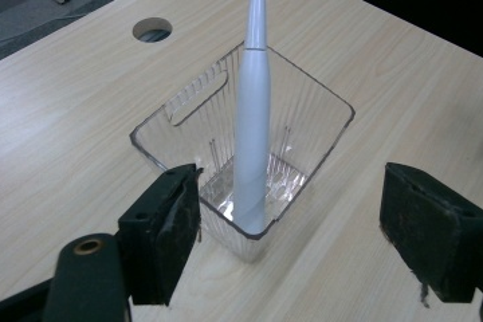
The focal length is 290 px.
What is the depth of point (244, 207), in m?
0.22
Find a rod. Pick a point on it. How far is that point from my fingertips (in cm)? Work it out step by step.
Where the fingertips would meet: pixel (293, 180), depth ≈ 11.4 cm
Rod: pixel (252, 134), depth ≈ 19.9 cm
Forward = object depth - fingertip depth = 19.9 - 11.4 = 8.5 cm
Right of the fingertips ≈ -2.0 cm
Down from the fingertips ≈ -2.5 cm
Total distance = √(forward² + right² + down²) = √(8.5² + (-2.0)² + (-2.5)²) = 9.1 cm
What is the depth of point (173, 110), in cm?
17.5
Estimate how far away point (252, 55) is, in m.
0.19
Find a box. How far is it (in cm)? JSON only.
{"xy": [187, 113], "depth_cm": 18.7}
